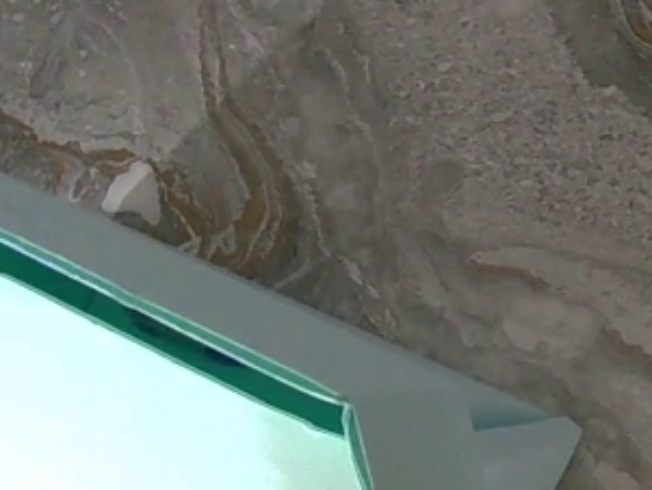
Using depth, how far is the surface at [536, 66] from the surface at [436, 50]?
2.9 cm.
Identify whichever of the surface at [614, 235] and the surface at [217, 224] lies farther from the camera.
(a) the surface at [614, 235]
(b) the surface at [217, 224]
(b) the surface at [217, 224]
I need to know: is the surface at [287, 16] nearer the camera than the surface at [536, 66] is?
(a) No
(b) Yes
(a) No
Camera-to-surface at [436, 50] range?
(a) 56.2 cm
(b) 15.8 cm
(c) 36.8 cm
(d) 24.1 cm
(d) 24.1 cm
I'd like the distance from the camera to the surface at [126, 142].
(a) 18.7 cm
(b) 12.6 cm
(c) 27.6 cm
(c) 27.6 cm
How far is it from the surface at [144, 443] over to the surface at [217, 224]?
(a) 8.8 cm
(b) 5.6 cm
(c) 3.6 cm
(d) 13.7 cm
(d) 13.7 cm
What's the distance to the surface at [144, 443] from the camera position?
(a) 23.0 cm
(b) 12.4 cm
(b) 12.4 cm
